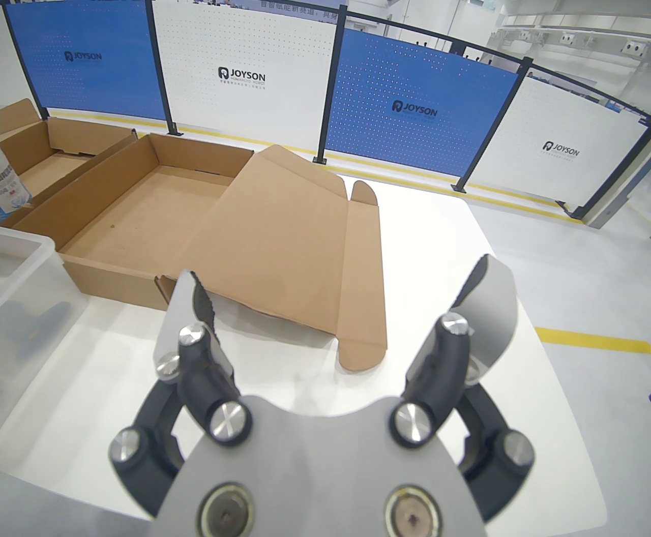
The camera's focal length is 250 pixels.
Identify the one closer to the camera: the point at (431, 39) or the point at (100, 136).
The point at (100, 136).
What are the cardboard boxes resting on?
The white table
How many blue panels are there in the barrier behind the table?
Two
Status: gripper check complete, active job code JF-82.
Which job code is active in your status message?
The active job code is JF-82.
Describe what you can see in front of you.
Your two-fingered gripper is open over a white table that holds open cardboard boxes and a clear plastic bin on the left. Behind the table stands a barrier of blue and white panels with JOYSON logos, on a pale floor with yellow lines.
